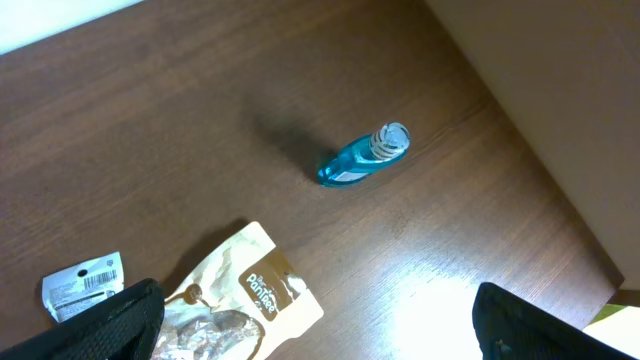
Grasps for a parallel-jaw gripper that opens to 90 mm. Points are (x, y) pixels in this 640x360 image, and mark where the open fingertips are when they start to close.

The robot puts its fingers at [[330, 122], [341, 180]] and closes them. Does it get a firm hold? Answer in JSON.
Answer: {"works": false, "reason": "misses"}

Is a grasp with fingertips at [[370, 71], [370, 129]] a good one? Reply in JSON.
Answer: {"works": false, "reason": "finger_hits_object"}

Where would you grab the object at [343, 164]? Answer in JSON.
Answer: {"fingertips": [[375, 116], [382, 178]]}

